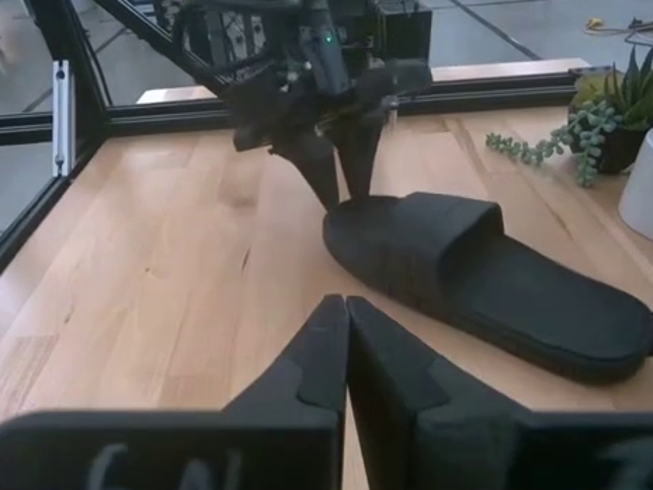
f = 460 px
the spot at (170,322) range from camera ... 34.5 centimeters
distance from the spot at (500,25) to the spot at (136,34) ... 391.8 centimeters
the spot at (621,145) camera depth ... 44.4 centimeters
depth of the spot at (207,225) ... 44.3 centimeters
